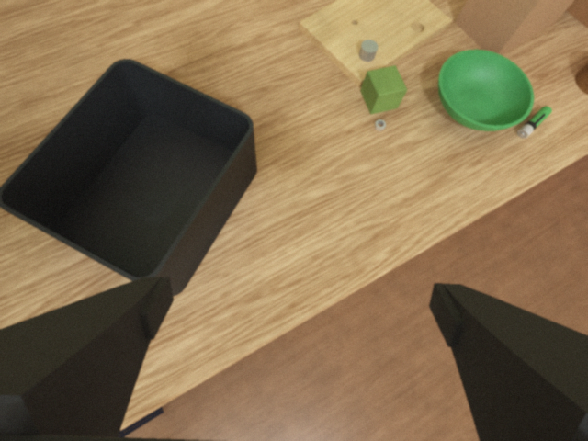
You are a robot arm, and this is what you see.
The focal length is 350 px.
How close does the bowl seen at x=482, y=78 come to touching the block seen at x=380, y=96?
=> 0.03 metres
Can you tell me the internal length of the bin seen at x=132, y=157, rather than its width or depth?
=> 0.14 metres
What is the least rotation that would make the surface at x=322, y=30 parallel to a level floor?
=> 0°
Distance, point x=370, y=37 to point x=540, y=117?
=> 0.19 metres
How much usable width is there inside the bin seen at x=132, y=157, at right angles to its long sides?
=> 0.12 metres
